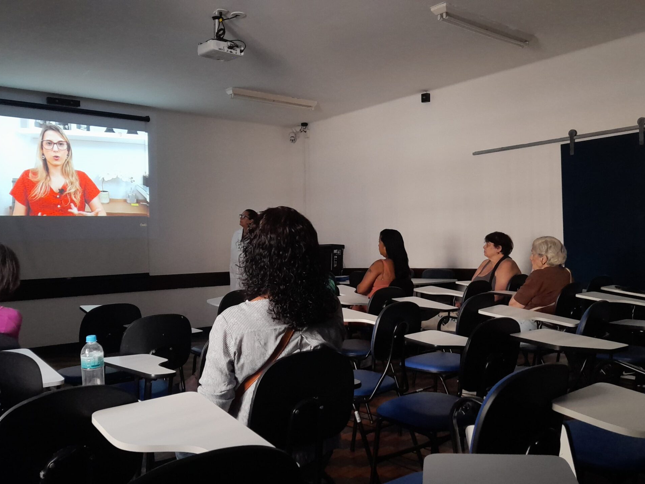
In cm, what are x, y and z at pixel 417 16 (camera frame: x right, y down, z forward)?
(76, -182, 421)

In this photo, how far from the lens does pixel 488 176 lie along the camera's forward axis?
6.04 metres

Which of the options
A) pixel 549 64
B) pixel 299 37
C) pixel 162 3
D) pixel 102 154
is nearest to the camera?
pixel 162 3

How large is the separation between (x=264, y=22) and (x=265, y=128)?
396 cm

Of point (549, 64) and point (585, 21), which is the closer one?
point (585, 21)

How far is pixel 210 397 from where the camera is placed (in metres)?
1.62

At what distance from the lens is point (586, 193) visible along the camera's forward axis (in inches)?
207

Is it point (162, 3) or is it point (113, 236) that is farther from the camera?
point (113, 236)

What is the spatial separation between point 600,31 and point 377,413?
4.21 meters

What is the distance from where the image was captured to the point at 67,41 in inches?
180

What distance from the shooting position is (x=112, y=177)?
669cm

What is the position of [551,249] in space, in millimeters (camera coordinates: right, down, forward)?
(1788, 59, 4055)

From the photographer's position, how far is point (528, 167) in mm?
5682

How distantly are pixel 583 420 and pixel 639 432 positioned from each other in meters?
0.15

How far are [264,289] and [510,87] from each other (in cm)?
505

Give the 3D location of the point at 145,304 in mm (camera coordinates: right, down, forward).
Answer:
(-2354, 823, 6984)

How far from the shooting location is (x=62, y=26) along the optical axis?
4258 mm

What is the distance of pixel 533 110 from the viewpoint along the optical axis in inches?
221

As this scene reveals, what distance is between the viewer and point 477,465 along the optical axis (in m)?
1.18

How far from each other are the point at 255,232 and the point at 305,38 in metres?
3.40

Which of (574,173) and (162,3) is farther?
(574,173)

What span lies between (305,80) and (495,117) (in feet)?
7.22

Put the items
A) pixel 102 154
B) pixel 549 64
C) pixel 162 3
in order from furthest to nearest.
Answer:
pixel 102 154 > pixel 549 64 > pixel 162 3
